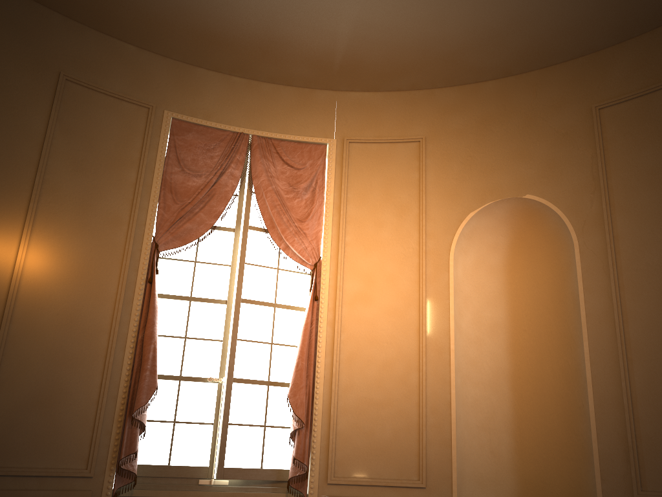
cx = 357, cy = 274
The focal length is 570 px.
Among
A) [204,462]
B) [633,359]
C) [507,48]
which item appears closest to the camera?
[633,359]

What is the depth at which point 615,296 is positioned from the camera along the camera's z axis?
154 inches

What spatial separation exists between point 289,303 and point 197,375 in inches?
35.4

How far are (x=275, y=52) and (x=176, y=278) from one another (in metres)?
1.99

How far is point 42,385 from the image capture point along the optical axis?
371 cm

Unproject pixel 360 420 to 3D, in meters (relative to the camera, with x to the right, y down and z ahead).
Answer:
(0.02, 1.07, 4.22)

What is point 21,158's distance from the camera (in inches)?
155

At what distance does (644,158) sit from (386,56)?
83.7 inches

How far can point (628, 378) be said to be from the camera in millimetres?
3730

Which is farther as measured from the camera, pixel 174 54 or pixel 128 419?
pixel 174 54

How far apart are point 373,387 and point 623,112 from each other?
109 inches

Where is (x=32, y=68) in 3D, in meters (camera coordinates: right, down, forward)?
(-2.33, -1.48, 4.12)

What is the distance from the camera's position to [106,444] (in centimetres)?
382

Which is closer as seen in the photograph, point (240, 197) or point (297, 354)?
point (297, 354)

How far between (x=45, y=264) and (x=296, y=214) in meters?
1.87

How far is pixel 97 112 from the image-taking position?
4346mm

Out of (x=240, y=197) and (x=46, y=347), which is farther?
(x=240, y=197)

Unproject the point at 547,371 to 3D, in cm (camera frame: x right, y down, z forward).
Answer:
(146, 74, 442)

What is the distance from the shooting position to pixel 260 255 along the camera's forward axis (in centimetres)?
469

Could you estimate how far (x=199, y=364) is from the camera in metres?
4.39

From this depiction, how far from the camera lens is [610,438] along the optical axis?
370 cm

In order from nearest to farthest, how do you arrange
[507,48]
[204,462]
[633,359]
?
[633,359] → [204,462] → [507,48]

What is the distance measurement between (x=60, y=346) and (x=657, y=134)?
14.3 ft
